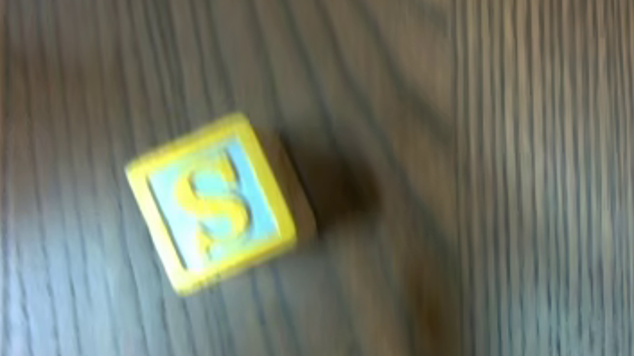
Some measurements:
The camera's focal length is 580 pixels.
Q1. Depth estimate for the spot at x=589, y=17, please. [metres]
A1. About 0.15 metres.

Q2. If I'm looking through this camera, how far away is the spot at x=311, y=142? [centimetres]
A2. About 16 centimetres.

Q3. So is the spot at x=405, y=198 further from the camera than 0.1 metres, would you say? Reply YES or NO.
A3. YES.

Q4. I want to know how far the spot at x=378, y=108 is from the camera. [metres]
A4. About 0.15 metres.

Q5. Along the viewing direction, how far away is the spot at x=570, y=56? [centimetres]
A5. About 15 centimetres.

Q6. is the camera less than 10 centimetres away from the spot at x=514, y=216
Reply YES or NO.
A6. NO.

